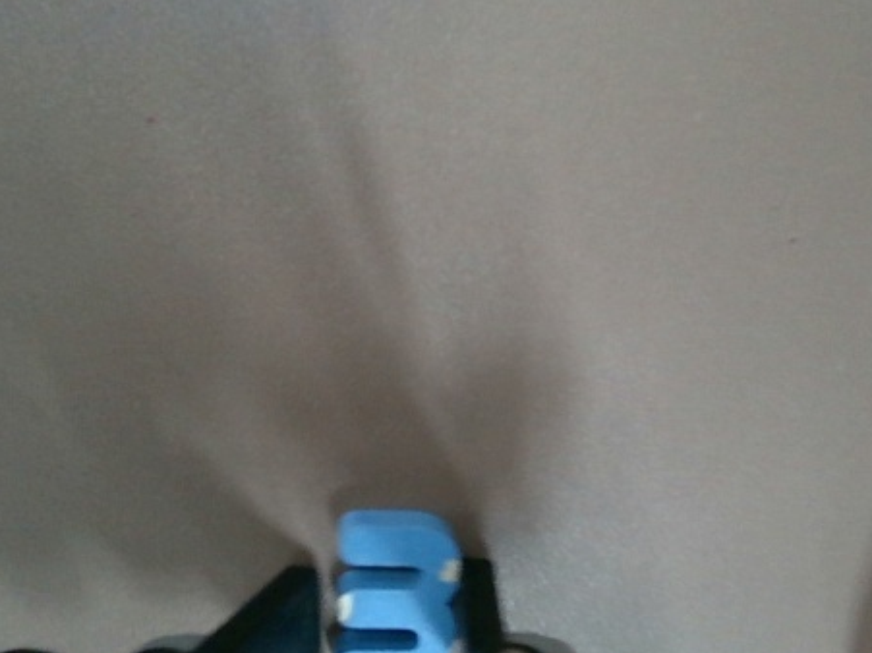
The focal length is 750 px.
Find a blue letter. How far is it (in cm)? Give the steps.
Position in the image: (401, 605)
Edge pixels: (334, 598), (452, 602)
Size in pixels = √((452 - 334)² + (602 - 598)²) = 118 px
Real size ≈ 2.3 cm
Depth = focal length × real size / size in pixels = 750 × 2.3 / 118 = 14.6 cm
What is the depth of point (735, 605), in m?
0.163
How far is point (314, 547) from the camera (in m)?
0.149
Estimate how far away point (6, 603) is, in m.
0.145
